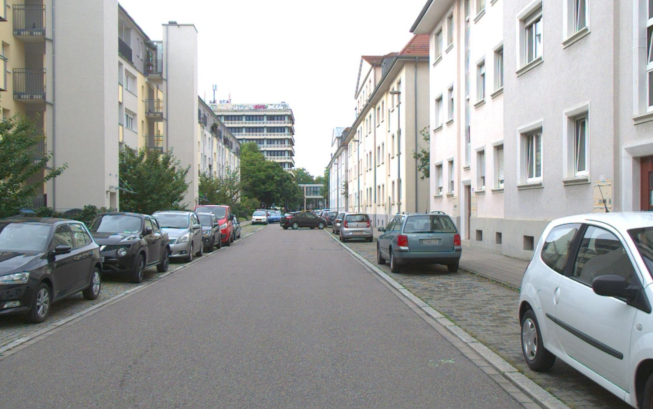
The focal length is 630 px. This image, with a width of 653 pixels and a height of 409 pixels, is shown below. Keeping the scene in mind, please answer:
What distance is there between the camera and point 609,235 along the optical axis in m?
5.04

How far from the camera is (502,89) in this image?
2066 cm

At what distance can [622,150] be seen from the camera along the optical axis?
495 inches

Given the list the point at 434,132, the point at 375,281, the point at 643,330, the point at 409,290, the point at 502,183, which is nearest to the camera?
the point at 643,330

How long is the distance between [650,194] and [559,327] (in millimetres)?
7538

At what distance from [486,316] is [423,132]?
3016cm

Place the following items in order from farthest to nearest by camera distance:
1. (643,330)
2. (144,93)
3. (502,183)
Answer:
(144,93)
(502,183)
(643,330)

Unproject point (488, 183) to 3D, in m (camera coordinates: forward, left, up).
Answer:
(22.25, -5.73, 0.70)

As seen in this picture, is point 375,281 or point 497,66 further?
point 497,66

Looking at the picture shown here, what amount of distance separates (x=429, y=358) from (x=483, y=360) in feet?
1.83

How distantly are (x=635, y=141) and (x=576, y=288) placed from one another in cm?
789

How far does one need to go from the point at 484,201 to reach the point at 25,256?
667 inches

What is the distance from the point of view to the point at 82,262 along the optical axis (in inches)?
424

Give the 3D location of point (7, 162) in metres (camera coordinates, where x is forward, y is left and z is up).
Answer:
(19.38, 9.93, 1.24)

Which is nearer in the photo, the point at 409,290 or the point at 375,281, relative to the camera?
the point at 409,290

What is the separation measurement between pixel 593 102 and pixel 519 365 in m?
8.97

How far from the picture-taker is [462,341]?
24.7 ft

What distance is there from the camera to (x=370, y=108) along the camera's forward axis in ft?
181

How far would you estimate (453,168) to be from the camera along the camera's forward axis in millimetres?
27151

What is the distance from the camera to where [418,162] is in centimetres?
3855

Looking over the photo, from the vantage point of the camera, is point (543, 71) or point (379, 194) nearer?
point (543, 71)

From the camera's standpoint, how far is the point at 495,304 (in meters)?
10.4

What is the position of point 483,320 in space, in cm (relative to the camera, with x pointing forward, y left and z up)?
(891, -222, -156)
